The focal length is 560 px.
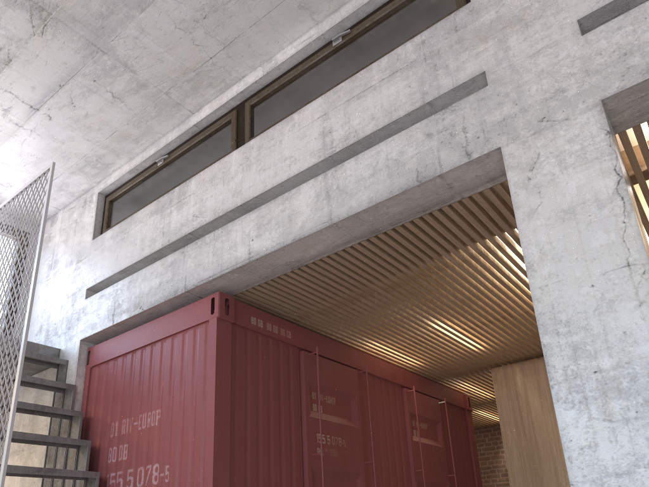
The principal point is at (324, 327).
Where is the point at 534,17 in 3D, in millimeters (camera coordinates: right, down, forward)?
(1206, -1778, 3190)

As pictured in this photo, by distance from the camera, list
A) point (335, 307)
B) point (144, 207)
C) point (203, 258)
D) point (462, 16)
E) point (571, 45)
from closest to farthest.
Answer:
point (571, 45)
point (462, 16)
point (203, 258)
point (335, 307)
point (144, 207)

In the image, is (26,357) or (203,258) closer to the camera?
(203,258)

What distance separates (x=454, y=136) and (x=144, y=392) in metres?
3.23

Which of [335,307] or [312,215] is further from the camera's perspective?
[335,307]

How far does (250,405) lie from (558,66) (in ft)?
10.3

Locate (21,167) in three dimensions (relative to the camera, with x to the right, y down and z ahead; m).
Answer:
(-3.22, -1.69, 5.90)

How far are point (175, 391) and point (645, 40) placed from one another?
384 centimetres

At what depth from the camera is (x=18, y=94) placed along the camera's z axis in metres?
4.98

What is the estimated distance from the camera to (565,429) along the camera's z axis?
2498 mm

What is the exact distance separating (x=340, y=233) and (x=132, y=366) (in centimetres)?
240

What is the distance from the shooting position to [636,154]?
3504mm

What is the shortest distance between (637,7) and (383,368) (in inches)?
165

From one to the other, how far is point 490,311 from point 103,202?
14.2 feet

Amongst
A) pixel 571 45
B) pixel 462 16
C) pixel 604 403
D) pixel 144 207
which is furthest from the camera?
pixel 144 207

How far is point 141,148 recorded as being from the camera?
225 inches

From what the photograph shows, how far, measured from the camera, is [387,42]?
405 cm

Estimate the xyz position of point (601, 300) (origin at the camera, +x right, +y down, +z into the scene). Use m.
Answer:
(1.27, -0.12, 2.55)

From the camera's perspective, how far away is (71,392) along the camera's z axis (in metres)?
5.33

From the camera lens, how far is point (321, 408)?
5230 millimetres

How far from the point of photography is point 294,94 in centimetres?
458

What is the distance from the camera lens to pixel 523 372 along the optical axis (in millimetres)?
6649

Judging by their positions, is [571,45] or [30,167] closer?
[571,45]
